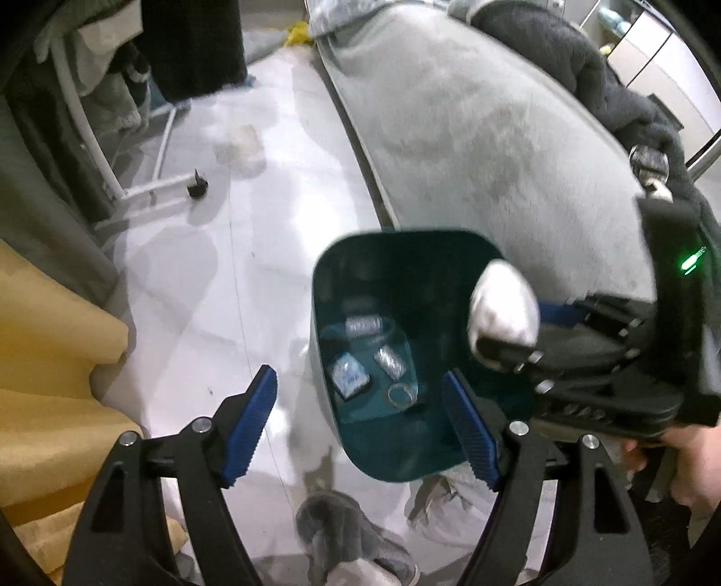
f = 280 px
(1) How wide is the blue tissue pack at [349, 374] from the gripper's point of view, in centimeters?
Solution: Around 5.7 centimeters across.
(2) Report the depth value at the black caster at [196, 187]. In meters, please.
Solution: Roughly 0.491 meters.
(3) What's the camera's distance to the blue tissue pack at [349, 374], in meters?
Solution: The blue tissue pack at [349, 374] sits about 0.443 meters away.
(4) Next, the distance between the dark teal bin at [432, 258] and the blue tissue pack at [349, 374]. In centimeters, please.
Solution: That's roughly 23.7 centimeters.
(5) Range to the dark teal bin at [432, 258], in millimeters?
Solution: 316 millimeters or so.
